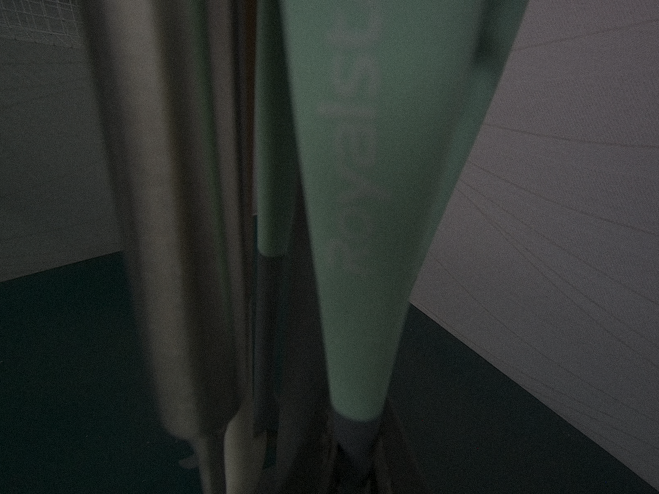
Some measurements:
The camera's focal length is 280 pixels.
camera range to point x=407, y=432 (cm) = 36.0
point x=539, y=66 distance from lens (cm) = 32.2
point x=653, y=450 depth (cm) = 32.8
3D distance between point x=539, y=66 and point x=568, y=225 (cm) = 19.2
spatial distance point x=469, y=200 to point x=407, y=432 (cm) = 32.6
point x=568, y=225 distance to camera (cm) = 34.1
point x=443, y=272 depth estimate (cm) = 49.5
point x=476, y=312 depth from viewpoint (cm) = 47.0
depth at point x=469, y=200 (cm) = 42.7
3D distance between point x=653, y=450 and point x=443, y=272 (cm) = 33.1
